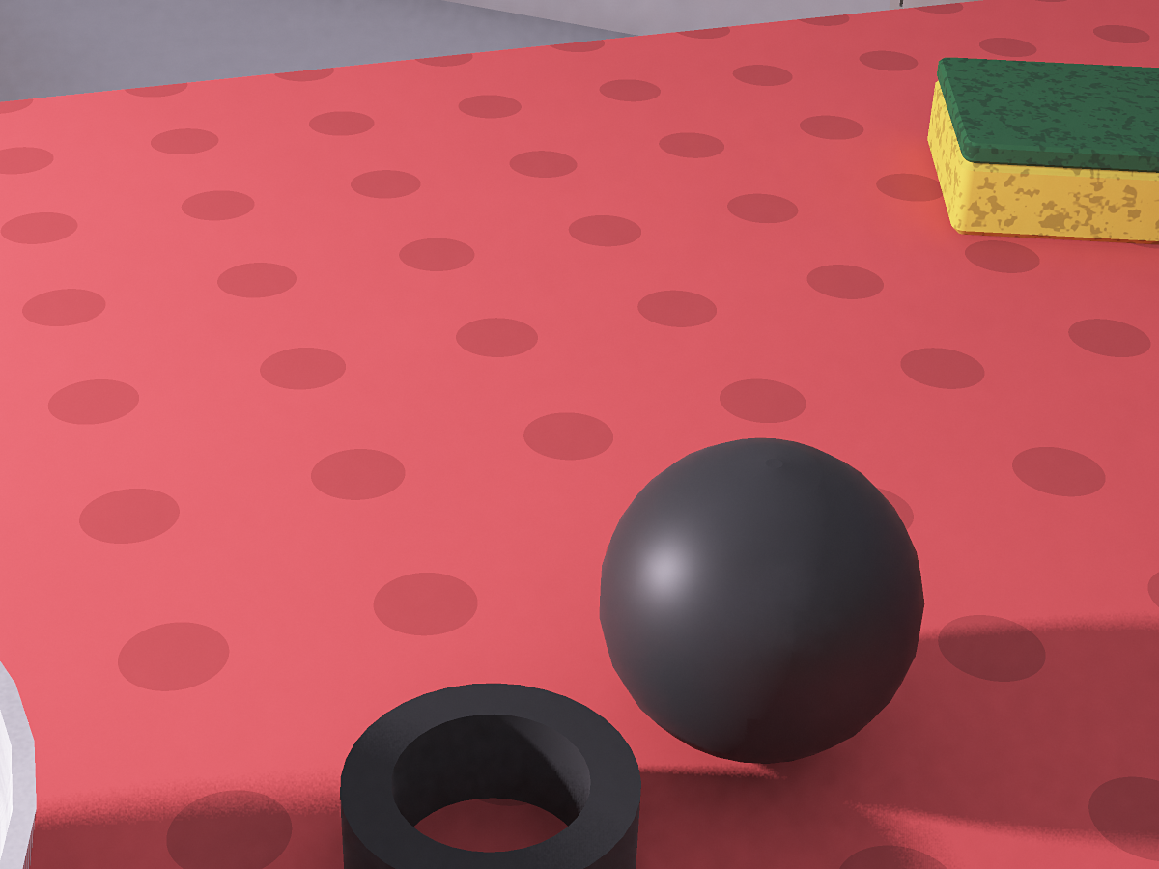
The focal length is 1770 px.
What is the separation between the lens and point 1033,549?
1.240 ft

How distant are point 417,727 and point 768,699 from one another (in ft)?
0.191

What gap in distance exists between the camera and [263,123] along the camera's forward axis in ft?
1.862

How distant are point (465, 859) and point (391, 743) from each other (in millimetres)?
29

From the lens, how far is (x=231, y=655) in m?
0.340

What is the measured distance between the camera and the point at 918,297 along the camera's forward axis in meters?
0.477

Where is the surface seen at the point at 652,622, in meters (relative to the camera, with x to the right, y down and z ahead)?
(0.012, 0.031, 0.292)

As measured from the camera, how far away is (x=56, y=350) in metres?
0.438

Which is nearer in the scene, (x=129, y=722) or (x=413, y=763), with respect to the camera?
(x=413, y=763)

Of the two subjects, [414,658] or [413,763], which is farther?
[414,658]

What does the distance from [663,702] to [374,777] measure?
5.0 cm

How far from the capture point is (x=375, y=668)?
33.8 cm

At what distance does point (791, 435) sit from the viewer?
0.414 meters

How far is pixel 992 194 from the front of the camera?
503 mm

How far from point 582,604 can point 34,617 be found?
0.354ft

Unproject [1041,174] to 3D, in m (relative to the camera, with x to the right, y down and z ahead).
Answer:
(0.130, -0.073, 0.499)
